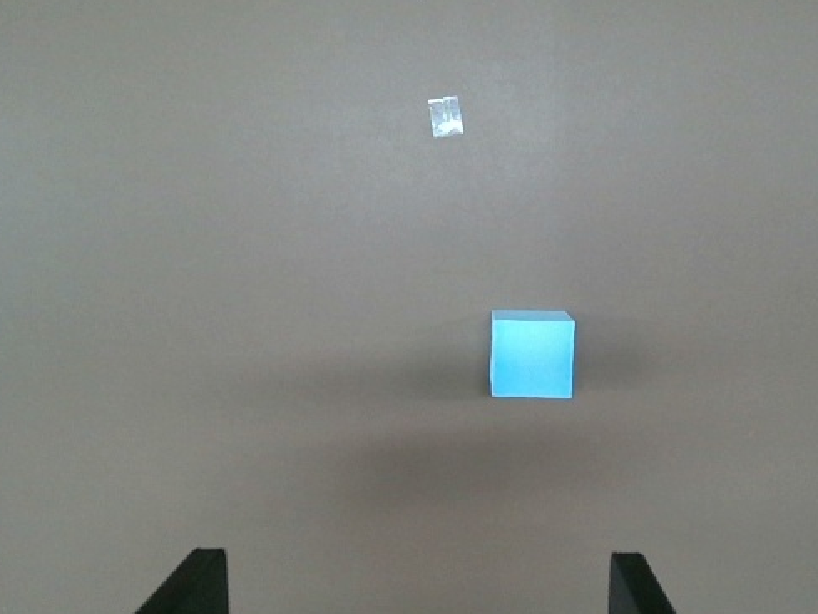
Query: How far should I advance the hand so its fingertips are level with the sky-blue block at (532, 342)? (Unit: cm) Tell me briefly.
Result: Around 33.7 cm to go.
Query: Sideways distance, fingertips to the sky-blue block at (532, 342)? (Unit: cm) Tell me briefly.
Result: About 6.4 cm to the right, I think.
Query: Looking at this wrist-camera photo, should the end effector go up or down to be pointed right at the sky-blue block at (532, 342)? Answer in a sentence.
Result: That's a move up.
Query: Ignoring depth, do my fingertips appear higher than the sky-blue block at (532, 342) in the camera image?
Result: No.
